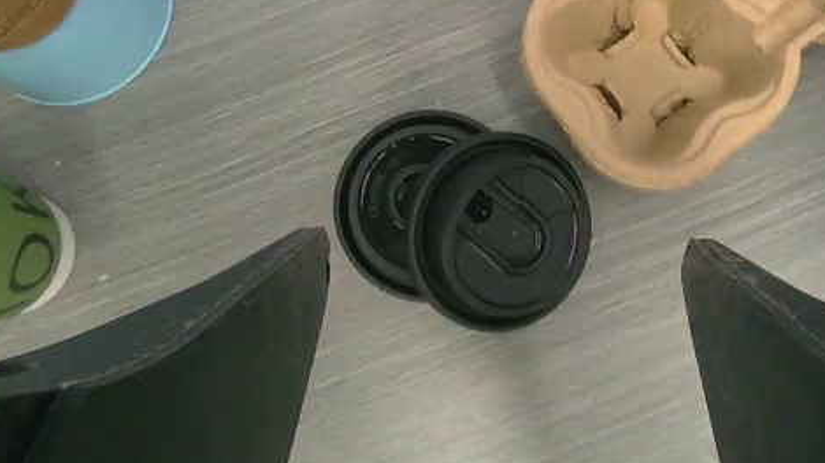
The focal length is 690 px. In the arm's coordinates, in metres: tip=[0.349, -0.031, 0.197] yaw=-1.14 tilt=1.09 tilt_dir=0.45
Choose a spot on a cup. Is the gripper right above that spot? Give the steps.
Cup: at (11, 237)
Spot straight below the gripper: (524, 293)
Offset right in the image ≈ -0.215 m
Offset up in the image ≈ 0.021 m
Image right, in the arm's axes = (cos(yaw), sin(yaw)) = (cos(-1.14), sin(-1.14)) = (0.418, -0.909)
Image up, in the arm's axes = (-sin(yaw), cos(yaw)) = (0.909, 0.418)
Move = offset right × image right + offset up × image up = -0.215 × (0.418, -0.909) + 0.021 × (0.909, 0.418) = (-0.071, 0.204) m
Goal = tip + move = (0.349, -0.031) + (-0.071, 0.204) = (0.278, 0.173) m
Length of the move = √((-0.071)² + 0.204²) = 0.216 m
Lined up (within 0.02 m)? 0.216 ≥ 0.02, so no
